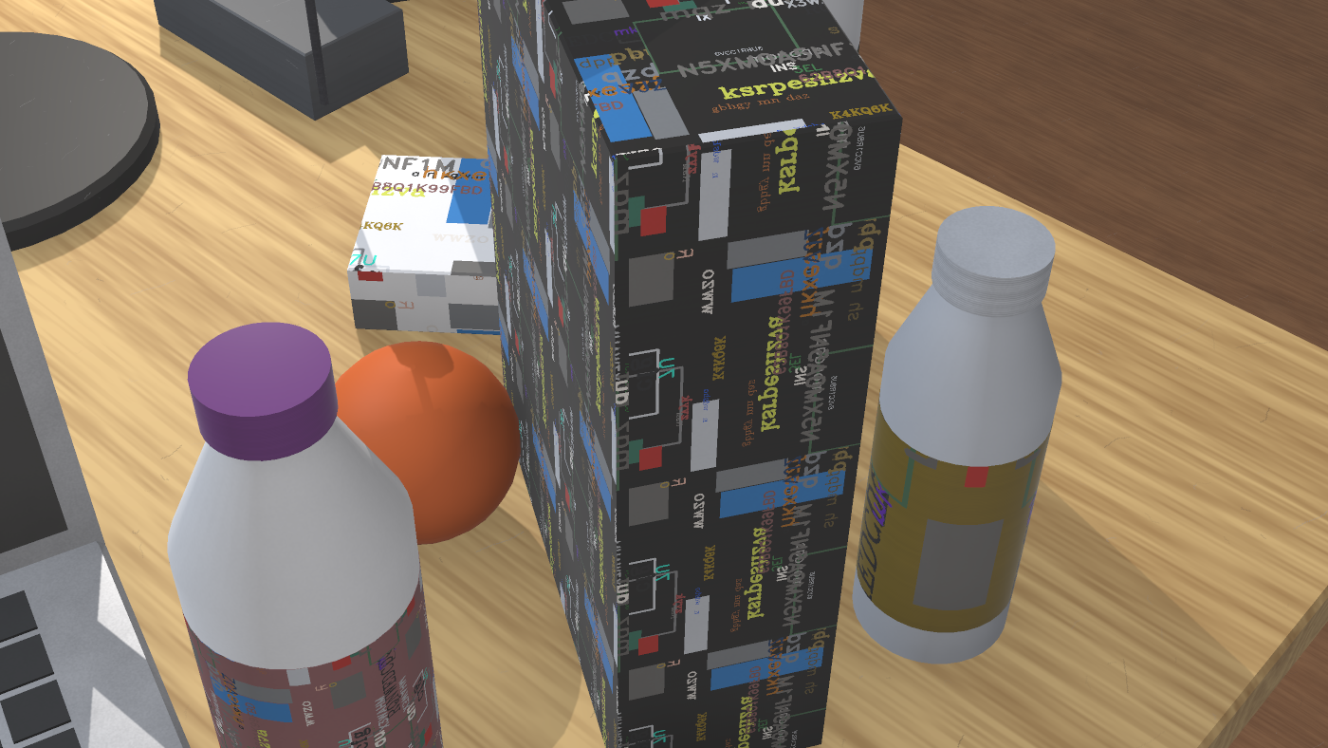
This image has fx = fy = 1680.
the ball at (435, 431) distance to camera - 50.0 cm
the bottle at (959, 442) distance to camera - 44.6 cm
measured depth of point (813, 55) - 35.7 cm
